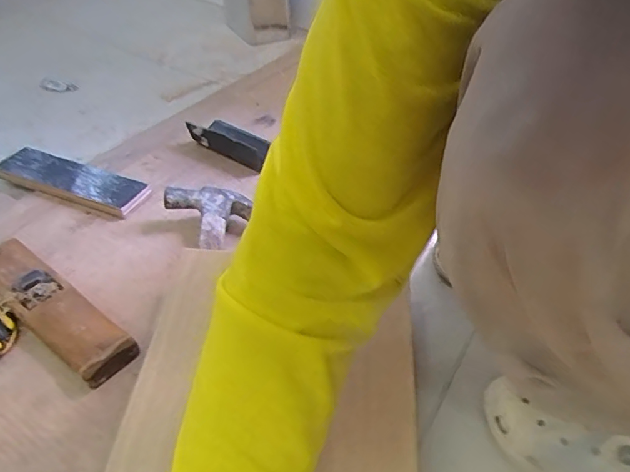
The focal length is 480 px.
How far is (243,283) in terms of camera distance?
27.9 cm

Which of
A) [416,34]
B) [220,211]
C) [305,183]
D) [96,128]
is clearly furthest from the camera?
[96,128]

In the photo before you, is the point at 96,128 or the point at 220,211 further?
the point at 96,128

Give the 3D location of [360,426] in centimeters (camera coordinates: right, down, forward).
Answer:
(3.9, 16.1, 40.0)

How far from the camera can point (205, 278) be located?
0.503 metres

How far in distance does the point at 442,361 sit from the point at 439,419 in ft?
0.217

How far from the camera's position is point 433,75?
0.763ft

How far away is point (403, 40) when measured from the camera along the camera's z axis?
0.226 meters

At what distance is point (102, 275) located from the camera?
56.8 centimetres

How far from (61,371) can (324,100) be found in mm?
411

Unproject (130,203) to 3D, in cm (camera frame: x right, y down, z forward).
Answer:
(-23.7, -4.2, 64.2)

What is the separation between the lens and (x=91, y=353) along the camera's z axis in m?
0.470

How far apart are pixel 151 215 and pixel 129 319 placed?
0.547 ft

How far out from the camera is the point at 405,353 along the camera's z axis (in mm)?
437

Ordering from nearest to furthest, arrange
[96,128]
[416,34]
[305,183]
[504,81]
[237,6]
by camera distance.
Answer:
[504,81]
[416,34]
[305,183]
[96,128]
[237,6]

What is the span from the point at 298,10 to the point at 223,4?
0.193 m

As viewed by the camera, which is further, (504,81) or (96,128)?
(96,128)

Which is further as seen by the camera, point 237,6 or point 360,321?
point 237,6

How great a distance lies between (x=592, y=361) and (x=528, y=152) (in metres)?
0.081

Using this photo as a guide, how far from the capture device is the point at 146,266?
582 millimetres

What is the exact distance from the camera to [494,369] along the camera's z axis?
0.508 meters

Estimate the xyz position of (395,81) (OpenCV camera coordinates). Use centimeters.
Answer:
(4.0, -7.6, 23.2)

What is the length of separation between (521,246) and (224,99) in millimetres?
834
